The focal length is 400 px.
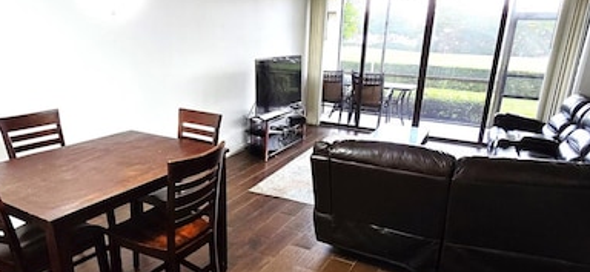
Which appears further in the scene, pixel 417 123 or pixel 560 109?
pixel 417 123

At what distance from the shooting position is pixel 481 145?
574 centimetres

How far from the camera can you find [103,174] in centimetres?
192

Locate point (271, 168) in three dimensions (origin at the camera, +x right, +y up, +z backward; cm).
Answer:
(-29, -38, -459)

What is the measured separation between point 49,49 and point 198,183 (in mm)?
1753

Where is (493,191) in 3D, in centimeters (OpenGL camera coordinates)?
(104, -30, -214)

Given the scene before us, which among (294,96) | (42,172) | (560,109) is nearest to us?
(42,172)

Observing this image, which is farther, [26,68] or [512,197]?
[26,68]

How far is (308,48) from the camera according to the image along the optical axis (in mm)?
6676

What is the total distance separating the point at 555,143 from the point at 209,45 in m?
3.55

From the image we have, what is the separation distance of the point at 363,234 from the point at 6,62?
2530 mm

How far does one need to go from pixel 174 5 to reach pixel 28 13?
1.47 meters

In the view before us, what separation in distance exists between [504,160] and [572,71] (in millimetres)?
3792

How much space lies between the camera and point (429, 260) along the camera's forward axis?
96.8 inches

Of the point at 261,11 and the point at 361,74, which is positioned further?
the point at 361,74

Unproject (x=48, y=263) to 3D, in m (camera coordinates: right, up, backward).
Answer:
(-1.08, -0.56, -1.65)

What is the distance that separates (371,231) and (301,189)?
1.45 m

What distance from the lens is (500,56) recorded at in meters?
5.52

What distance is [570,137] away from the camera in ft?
12.6

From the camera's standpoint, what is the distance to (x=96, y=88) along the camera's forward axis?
3.12 metres

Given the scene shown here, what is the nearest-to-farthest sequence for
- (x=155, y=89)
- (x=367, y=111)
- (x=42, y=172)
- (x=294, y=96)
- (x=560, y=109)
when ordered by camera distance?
(x=42, y=172)
(x=155, y=89)
(x=560, y=109)
(x=294, y=96)
(x=367, y=111)

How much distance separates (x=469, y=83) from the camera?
20.0 feet

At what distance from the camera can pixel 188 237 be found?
1925mm
